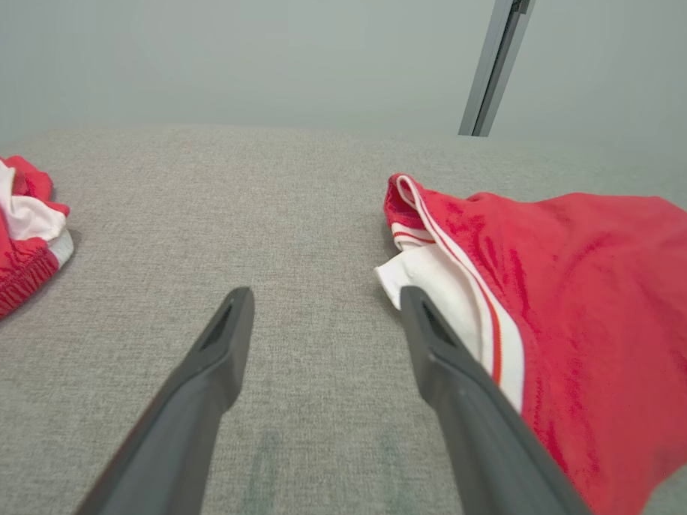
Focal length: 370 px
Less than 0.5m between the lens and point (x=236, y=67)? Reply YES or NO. NO.
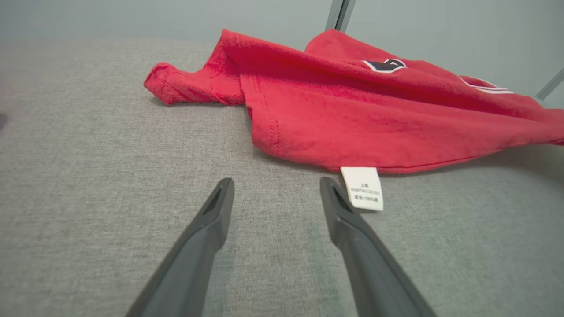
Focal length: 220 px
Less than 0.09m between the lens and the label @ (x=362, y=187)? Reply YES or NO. NO.
